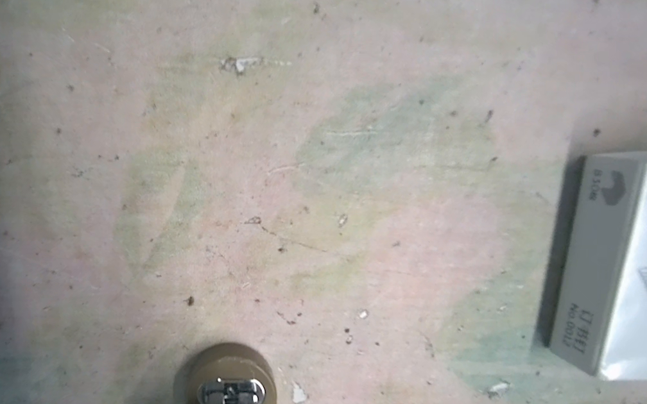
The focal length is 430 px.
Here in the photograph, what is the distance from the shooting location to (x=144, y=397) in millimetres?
122

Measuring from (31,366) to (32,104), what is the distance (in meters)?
0.072

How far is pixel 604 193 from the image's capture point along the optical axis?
129 mm

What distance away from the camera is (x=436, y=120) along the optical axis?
12.5 cm

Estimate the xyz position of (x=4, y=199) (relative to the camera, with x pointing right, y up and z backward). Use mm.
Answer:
(-86, 2, -104)

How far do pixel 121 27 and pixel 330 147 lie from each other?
5.9 cm

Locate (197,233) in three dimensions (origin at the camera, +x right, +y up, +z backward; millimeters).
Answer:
(-36, -8, -116)

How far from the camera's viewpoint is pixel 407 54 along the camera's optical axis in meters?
0.120

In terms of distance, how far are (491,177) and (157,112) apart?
9.1 centimetres

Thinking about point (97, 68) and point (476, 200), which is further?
point (476, 200)

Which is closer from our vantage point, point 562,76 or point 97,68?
point 97,68

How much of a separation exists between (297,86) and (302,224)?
0.033 metres

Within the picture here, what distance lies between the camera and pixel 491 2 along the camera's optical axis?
0.122 meters

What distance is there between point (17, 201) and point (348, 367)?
107 mm

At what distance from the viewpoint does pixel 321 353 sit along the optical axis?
0.131m

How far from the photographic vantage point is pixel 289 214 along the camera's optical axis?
4.76 inches

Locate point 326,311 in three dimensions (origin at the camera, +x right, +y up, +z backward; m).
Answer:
(0.000, -0.031, -0.129)

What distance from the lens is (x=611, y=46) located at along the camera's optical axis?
0.427ft

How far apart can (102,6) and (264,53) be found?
1.57 inches

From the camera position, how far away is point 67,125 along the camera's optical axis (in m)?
0.104

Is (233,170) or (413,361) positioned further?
(413,361)
